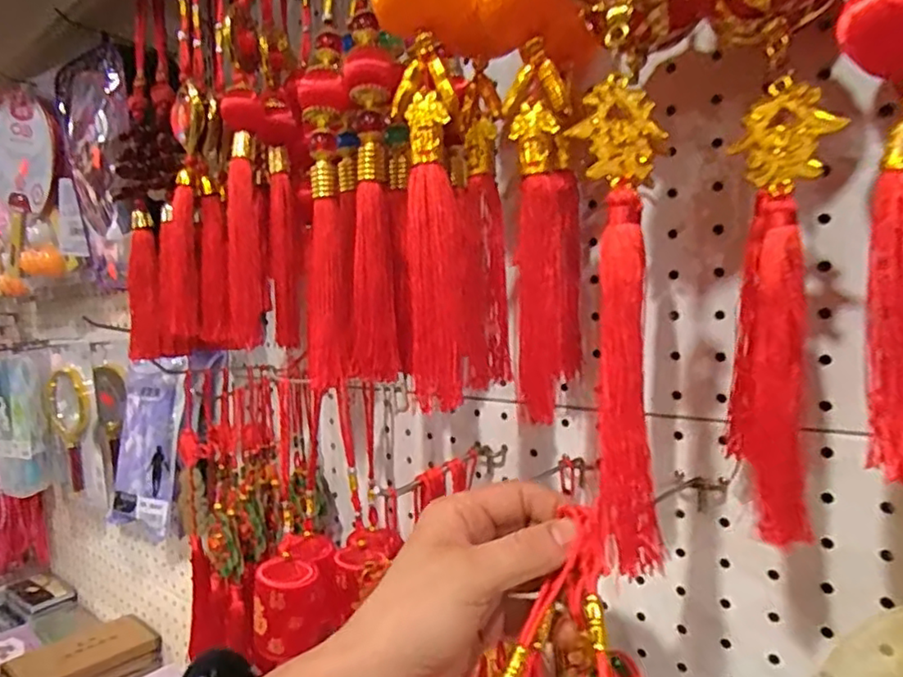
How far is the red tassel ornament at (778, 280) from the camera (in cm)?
26.3
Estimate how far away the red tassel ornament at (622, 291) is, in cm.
25.0
